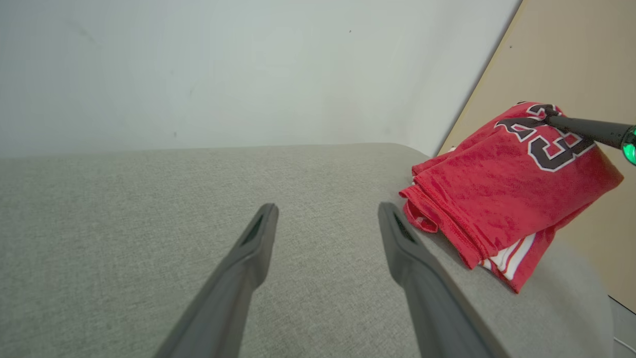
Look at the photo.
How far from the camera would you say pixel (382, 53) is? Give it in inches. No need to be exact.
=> 31 in
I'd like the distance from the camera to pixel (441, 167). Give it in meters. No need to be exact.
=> 0.29 m
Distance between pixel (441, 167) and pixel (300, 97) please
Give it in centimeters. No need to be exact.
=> 49 cm
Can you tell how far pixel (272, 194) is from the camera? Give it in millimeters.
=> 260 mm
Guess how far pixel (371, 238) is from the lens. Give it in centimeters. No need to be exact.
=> 24 cm
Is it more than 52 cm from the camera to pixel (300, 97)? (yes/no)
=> Yes
